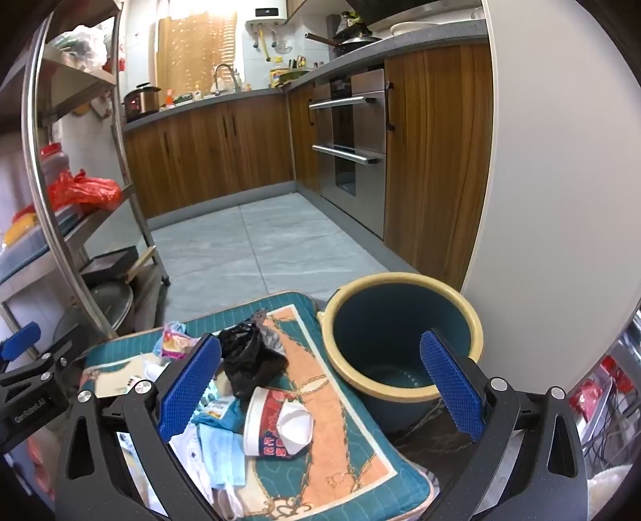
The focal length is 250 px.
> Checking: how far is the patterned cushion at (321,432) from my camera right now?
25.4 cm from the camera.
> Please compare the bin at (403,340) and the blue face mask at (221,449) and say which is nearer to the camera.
The blue face mask, by the look of it.
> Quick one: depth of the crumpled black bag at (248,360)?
Looks like 27.2 cm.
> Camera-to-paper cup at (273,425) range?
Roughly 24.6 cm.
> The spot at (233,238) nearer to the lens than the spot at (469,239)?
nope
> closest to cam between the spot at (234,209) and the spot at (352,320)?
The closer one is the spot at (352,320).
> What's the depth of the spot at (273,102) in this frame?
It's 136.2 cm away.
